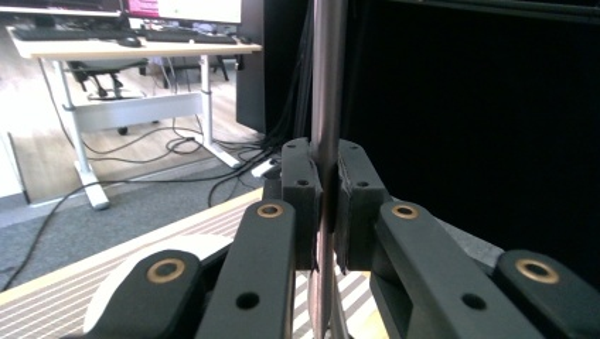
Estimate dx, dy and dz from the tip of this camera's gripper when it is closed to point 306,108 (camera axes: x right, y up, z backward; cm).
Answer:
(2.8, 32.2, -151.6)

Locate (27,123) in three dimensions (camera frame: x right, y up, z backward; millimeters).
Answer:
(-2057, 349, -2300)

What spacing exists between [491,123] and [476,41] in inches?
9.59

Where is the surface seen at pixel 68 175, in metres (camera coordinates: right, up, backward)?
(-1.333, -0.035, -1.755)

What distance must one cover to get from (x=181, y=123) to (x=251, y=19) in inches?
43.85

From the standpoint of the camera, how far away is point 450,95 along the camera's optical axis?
38.51 inches

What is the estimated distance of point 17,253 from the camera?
4.094ft

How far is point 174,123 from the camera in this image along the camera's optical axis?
255.0 cm

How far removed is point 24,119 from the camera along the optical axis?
2362mm

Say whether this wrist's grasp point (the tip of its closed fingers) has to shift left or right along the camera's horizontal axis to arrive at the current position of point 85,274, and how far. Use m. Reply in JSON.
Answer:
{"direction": "left", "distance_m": 0.296}

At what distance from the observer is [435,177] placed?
109.4 cm

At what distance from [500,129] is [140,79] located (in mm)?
3169

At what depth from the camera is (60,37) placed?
1418 millimetres

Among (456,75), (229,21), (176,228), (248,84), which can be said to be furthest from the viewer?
(248,84)

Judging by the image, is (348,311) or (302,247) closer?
(302,247)

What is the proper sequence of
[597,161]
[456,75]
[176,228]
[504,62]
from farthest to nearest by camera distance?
1. [456,75]
2. [504,62]
3. [597,161]
4. [176,228]

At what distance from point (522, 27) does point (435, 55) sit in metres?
0.24

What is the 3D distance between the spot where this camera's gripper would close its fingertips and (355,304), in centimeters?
36.6

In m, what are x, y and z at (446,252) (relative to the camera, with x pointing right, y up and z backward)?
(0.029, -0.016, -0.061)

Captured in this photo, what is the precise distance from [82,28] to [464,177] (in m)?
1.87

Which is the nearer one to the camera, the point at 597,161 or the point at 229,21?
the point at 597,161

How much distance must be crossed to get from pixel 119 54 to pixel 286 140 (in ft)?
3.42

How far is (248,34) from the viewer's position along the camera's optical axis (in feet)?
6.37

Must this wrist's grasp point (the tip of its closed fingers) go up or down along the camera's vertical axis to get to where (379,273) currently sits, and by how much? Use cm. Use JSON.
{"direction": "down", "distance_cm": 3.2}

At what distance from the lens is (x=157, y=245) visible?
0.43 m

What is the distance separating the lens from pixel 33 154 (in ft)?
6.30

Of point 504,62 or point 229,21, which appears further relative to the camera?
point 229,21
